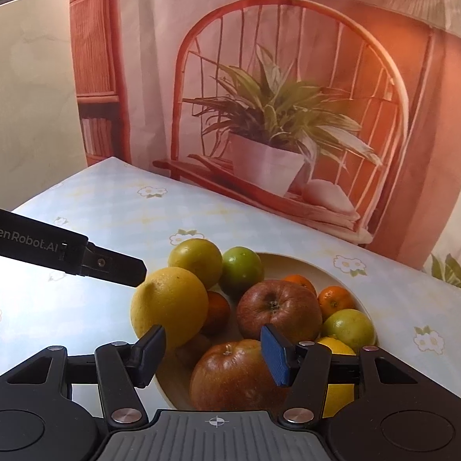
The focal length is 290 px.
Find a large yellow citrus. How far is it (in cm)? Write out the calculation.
Pixel: (171, 298)
Endpoints: (135, 291), (203, 322)
Span in pixels = sqrt((203 - 135)**2 + (322 - 291)**2) = 75 px
Actual span ~ 5.3 cm
Distance from the camera = focal length * actual span / span in pixels = 290 * 5.3 / 75 = 20.5 cm
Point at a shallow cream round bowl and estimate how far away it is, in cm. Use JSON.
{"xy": [173, 375], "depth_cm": 20.8}
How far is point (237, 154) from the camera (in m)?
0.494
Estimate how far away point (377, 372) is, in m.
0.071
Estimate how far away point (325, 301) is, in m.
0.250
